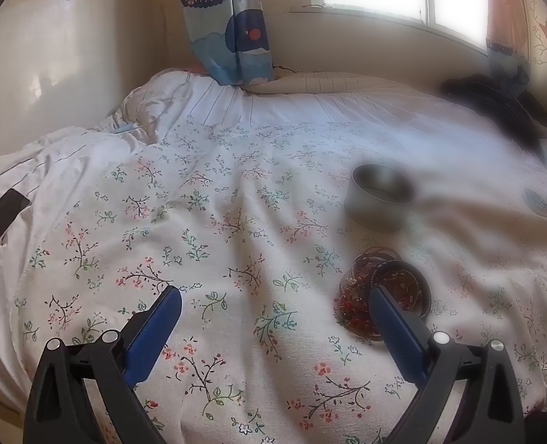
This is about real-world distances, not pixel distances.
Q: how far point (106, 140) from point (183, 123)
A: 237 millimetres
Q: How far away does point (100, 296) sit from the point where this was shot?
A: 176 millimetres
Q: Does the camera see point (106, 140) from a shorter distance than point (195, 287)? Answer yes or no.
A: no
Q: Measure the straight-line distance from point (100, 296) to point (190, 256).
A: 120 millimetres
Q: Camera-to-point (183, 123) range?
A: 581 millimetres
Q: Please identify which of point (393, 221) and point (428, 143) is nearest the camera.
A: point (393, 221)
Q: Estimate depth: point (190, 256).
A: 266 millimetres
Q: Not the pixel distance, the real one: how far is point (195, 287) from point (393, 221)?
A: 252 millimetres
